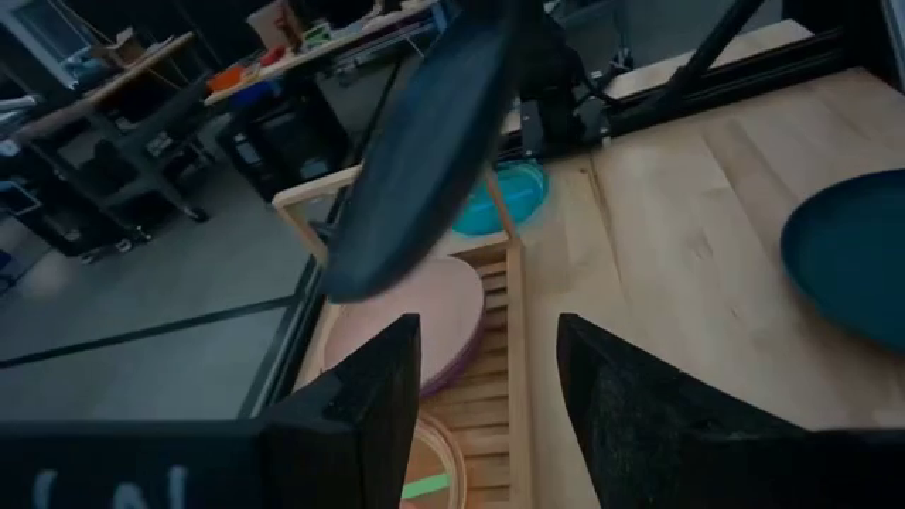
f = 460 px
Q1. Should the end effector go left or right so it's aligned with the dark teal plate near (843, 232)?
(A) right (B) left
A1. A

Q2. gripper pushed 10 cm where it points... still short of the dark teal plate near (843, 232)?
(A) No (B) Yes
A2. B

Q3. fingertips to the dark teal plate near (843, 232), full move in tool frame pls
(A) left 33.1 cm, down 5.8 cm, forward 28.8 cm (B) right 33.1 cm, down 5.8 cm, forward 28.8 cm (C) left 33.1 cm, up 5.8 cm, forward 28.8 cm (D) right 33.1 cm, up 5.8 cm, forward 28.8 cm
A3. B

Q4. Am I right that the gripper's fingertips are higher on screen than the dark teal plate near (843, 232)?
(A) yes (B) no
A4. B

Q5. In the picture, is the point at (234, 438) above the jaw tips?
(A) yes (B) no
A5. B

